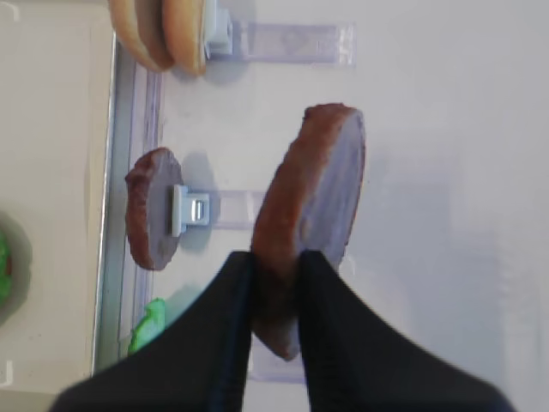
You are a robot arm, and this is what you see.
**Based on this photo, what's the distance between the surface at x=109, y=289 and the surface at x=485, y=238? Answer in a sentence.**
Between the surface at x=109, y=289 and the surface at x=485, y=238, the distance is 31.7 centimeters.

**What is the depth value of the surface at x=54, y=360? Answer in a sentence.**
The photo places the surface at x=54, y=360 at a depth of 35.7 centimeters.

**How much farther away does the surface at x=109, y=289 sit than the surface at x=316, y=202? Answer in a sentence.**
Along the optical axis, the surface at x=109, y=289 is offset behind the surface at x=316, y=202 by 24.0 centimeters.

**How distant is the surface at x=54, y=360 from the surface at x=509, y=288? Answer in a sentence.**
The distance of the surface at x=509, y=288 from the surface at x=54, y=360 is about 38.4 centimeters.

**What is the depth value of the surface at x=485, y=238? Answer in a sentence.**
The estimated depth of the surface at x=485, y=238 from the camera is 34.6 centimeters.

**Where along the depth axis is the surface at x=509, y=288, counting from the camera? Answer in a sentence.**
The distance between the camera and the surface at x=509, y=288 comes out to 34.4 centimeters.

